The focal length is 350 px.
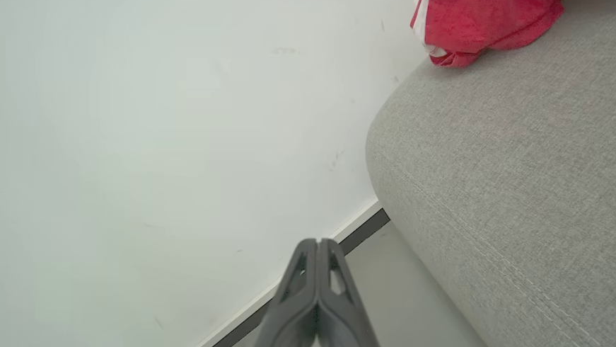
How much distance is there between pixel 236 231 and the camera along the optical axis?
2.473ft

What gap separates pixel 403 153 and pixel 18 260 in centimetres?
78.7

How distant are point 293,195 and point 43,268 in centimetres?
54.3

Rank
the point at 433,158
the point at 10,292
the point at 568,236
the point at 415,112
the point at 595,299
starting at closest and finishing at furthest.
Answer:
the point at 595,299
the point at 568,236
the point at 433,158
the point at 415,112
the point at 10,292

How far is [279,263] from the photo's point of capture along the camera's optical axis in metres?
0.802

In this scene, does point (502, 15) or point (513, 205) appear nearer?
point (513, 205)

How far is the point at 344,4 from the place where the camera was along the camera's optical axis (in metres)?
0.627

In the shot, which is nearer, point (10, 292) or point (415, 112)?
point (415, 112)

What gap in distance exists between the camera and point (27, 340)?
30.00 inches

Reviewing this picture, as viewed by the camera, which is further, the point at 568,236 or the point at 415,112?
the point at 415,112

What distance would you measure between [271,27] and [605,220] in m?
0.568

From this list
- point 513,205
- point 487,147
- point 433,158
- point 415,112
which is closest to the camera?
point 513,205

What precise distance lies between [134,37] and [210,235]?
38.5cm

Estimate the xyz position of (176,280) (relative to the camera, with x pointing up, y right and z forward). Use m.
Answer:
(-0.242, -0.301, 0.772)

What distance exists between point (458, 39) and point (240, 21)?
40.7 cm

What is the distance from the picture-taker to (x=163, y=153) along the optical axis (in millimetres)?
666

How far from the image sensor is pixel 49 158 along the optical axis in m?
0.632

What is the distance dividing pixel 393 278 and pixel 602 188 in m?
0.552

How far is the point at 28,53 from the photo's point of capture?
0.572 meters

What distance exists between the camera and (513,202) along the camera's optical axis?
0.710 feet

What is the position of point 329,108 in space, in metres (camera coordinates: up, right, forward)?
(0.122, 0.040, 0.690)

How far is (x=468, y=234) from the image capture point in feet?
0.799

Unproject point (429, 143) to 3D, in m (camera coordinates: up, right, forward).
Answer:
(0.027, 0.111, 0.321)
